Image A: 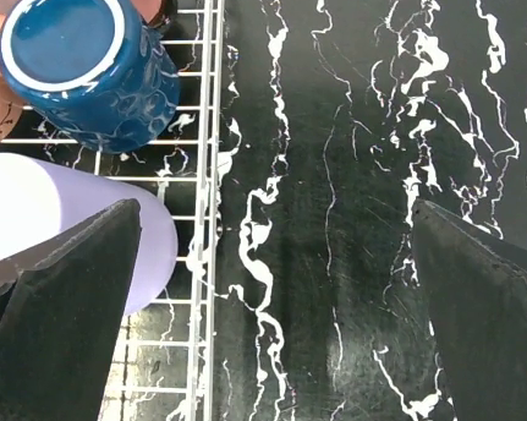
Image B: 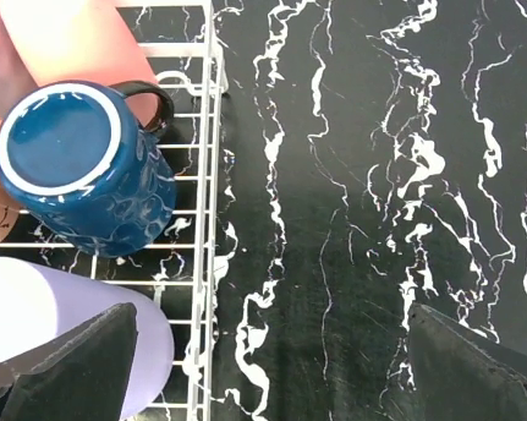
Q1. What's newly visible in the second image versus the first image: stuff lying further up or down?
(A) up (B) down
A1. A

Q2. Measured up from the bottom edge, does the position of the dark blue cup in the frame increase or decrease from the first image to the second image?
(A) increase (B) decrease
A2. B

